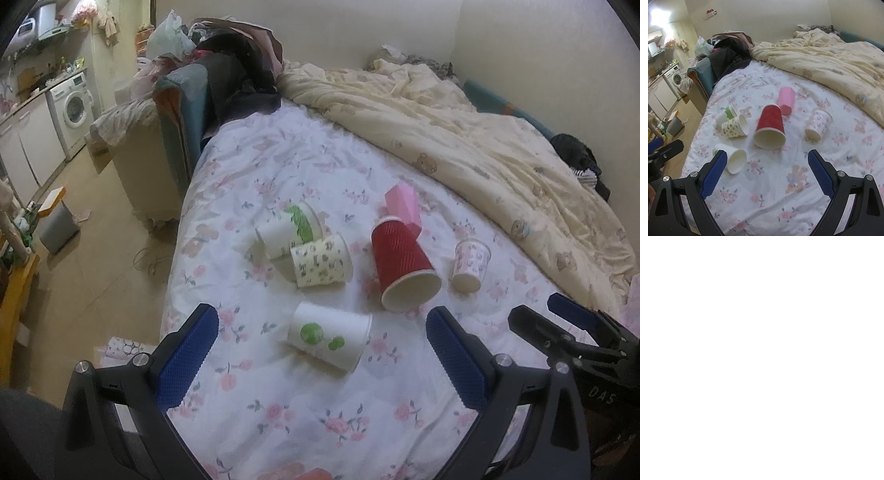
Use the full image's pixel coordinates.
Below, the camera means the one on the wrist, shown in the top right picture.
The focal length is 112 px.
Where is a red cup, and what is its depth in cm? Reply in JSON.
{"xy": [770, 127], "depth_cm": 27.1}
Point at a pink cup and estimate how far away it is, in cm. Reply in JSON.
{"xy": [786, 101], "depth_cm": 37.8}
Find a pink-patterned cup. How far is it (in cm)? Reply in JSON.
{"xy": [818, 125], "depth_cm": 27.5}
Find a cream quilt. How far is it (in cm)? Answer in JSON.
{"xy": [853, 63], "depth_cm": 43.9}
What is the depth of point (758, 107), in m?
0.453
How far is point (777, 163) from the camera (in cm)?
28.3
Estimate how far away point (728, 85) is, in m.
0.611
